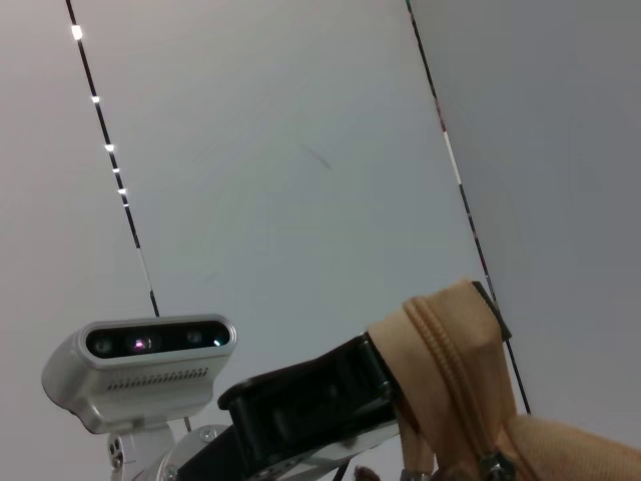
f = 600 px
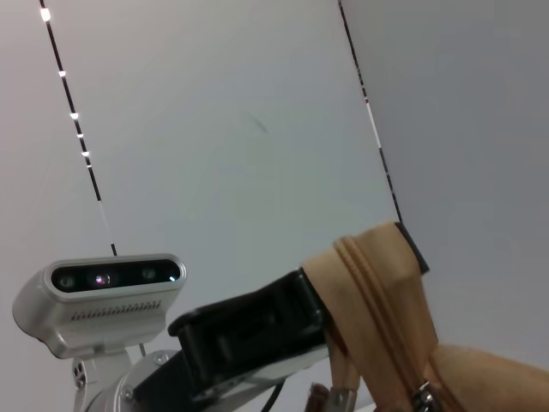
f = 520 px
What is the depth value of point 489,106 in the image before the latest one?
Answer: It's roughly 29.9 in from the lens.
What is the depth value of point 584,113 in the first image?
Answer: It's about 24.8 in away.
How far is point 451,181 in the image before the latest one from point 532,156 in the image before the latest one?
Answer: Roughly 5.7 in in a straight line.
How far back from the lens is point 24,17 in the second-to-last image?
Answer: I'd estimate 28.4 in.
